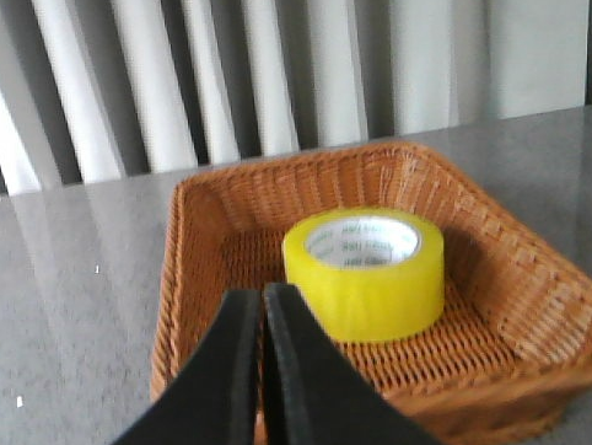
How wide must the gripper open to fit around the tape? Reply in plain English. -> The real width of the tape is roughly 10.6 centimetres.
Estimate the real-world distance between the tape @ (354, 280) and the basket @ (529, 333). Reply in plain English. -> The distance separating the tape @ (354, 280) and the basket @ (529, 333) is roughly 10.9 centimetres.
